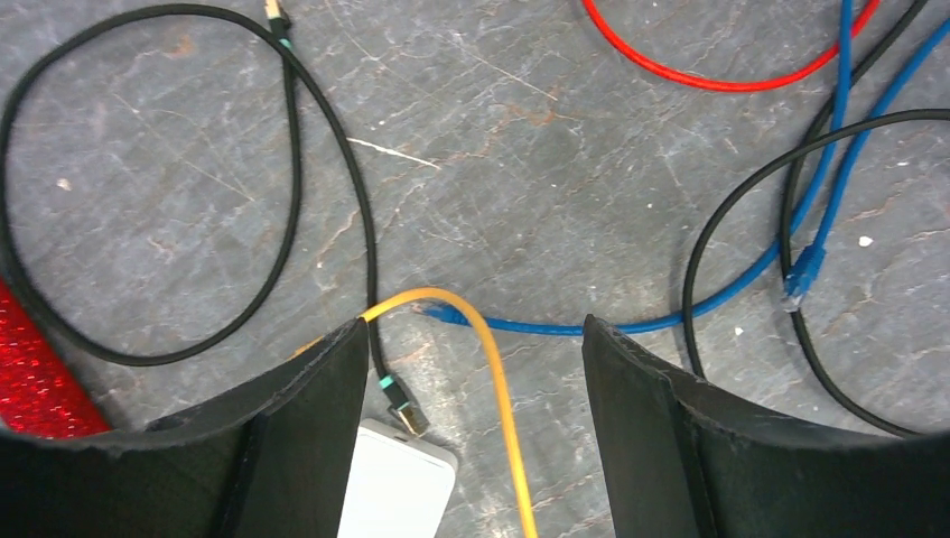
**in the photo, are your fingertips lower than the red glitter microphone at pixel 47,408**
No.

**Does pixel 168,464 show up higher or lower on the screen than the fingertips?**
Pixel 168,464 is lower in the picture.

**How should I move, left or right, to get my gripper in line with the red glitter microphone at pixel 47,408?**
Should be left.

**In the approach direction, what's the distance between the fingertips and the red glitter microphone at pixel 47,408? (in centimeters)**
It's 4.3 cm.

